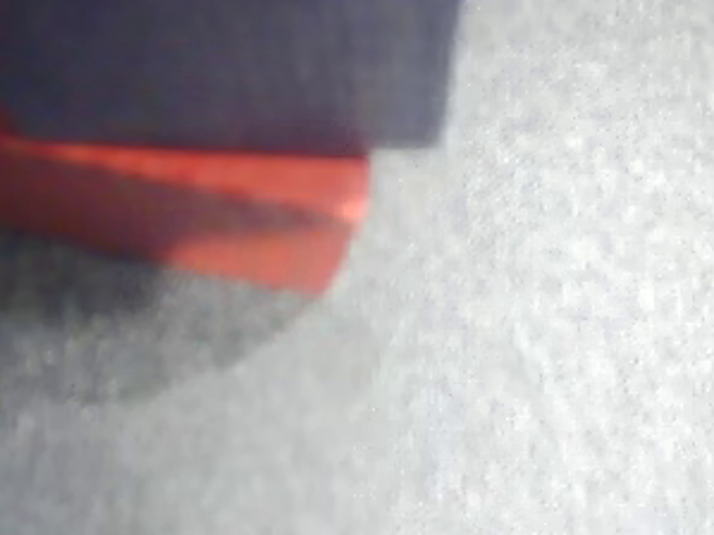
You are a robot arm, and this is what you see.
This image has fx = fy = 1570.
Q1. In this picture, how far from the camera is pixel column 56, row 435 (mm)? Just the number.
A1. 91

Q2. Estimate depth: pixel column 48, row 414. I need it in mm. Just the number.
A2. 91

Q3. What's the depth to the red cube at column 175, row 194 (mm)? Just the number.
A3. 80

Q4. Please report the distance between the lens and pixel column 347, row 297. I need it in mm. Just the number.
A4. 96

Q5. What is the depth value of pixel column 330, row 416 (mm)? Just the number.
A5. 94

